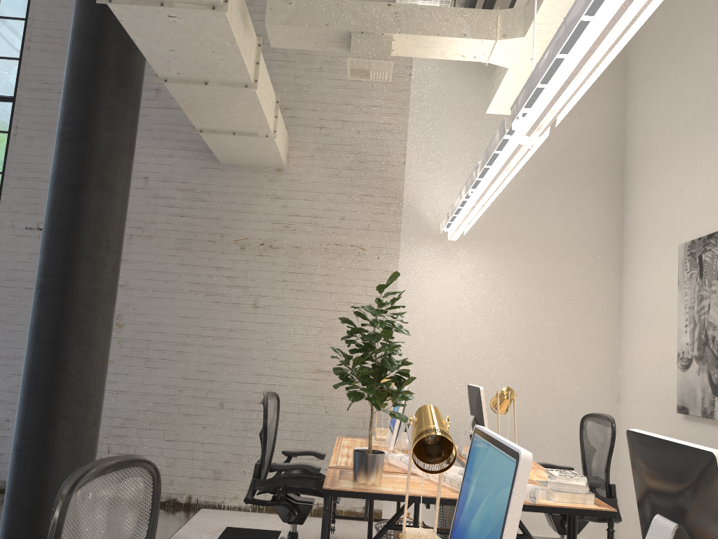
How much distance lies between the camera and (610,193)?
5.61 m

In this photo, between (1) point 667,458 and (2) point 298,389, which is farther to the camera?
(2) point 298,389

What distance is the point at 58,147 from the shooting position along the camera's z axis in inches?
167

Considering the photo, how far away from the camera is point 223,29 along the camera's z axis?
325 cm

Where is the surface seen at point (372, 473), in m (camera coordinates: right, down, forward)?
(0.07, 0.96, 3.06)

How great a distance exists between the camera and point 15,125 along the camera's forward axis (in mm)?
5694

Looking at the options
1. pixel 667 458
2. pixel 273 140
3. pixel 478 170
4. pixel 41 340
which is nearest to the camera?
pixel 667 458

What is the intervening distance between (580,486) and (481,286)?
2669 millimetres

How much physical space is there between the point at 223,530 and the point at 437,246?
2.91 m

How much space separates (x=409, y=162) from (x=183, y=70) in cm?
243

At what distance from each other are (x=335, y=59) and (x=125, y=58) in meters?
2.06

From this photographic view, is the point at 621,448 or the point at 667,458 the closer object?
the point at 667,458

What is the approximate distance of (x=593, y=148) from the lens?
18.6 ft

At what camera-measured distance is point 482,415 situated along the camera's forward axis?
408 cm

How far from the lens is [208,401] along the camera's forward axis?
5.38 metres

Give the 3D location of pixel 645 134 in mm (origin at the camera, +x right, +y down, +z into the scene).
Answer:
(2415, -1219, 5241)

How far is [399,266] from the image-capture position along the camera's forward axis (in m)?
5.53

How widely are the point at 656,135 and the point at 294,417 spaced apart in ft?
12.5

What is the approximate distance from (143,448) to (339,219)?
8.56ft

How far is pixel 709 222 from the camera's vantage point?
415 centimetres

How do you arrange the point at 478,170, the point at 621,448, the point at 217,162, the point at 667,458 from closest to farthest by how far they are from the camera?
1. the point at 667,458
2. the point at 478,170
3. the point at 621,448
4. the point at 217,162

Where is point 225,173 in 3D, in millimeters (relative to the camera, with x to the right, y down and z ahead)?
(-1211, -955, 5637)

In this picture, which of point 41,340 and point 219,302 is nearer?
point 41,340
